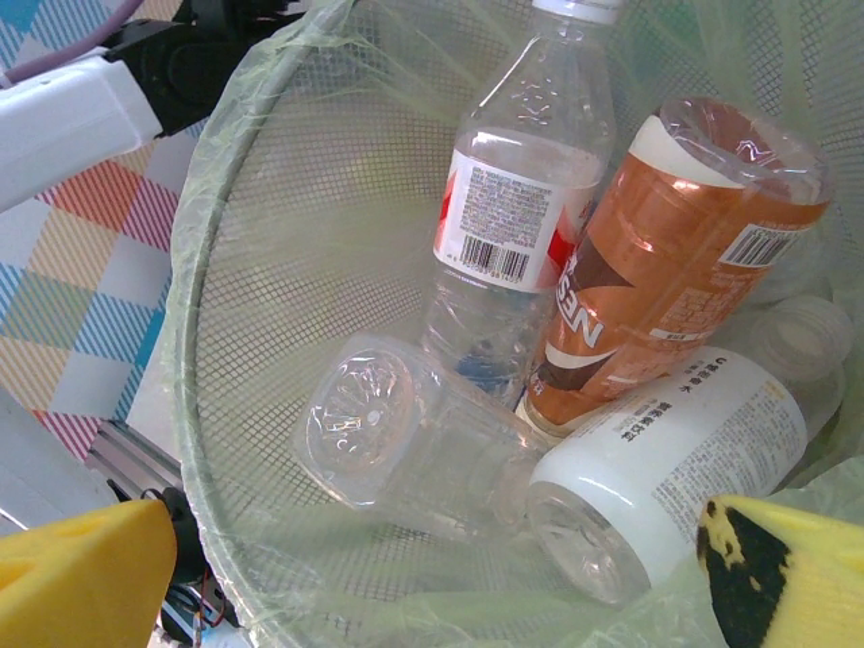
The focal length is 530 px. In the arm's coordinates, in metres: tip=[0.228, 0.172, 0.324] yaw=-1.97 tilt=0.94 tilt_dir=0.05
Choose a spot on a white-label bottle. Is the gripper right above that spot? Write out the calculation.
White-label bottle: pixel (675, 473)
Spot straight below the gripper: (595, 523)
Offset right in the picture ≈ 0.026 m
Offset up in the picture ≈ 0.016 m
Picture right, in the arm's axes = (cos(yaw), sin(yaw)) = (cos(-1.97), sin(-1.97)) = (-0.389, -0.921)
Picture up, in the arm's axes = (-sin(yaw), cos(yaw)) = (0.921, -0.389)
Move = offset right × picture right + offset up × picture up = 0.026 × (-0.389, -0.921) + 0.016 × (0.921, -0.389) = (0.005, -0.030) m
Target = tip + move = (0.228, 0.172) + (0.005, -0.030) = (0.233, 0.142) m
Distance to move = √(0.005² + (-0.030)²) = 0.030 m
Lined up (within 0.02 m)? 0.030 ≥ 0.02, so no
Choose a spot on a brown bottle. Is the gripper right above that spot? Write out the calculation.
Brown bottle: pixel (668, 257)
Spot straight below the gripper: (595, 523)
Offset right in the picture ≈ 0.038 m
Offset up in the picture ≈ 0.079 m
Picture right, in the arm's axes = (cos(yaw), sin(yaw)) = (cos(-1.97), sin(-1.97)) = (-0.389, -0.921)
Picture up, in the arm's axes = (-sin(yaw), cos(yaw)) = (0.921, -0.389)
Move = offset right × picture right + offset up × picture up = 0.038 × (-0.389, -0.921) + 0.079 × (0.921, -0.389) = (0.058, -0.066) m
Target = tip + move = (0.228, 0.172) + (0.058, -0.066) = (0.286, 0.106) m
Distance to move = √(0.058² + (-0.066)²) = 0.088 m
Lined up (within 0.02 m)? 0.088 ≥ 0.02, so no
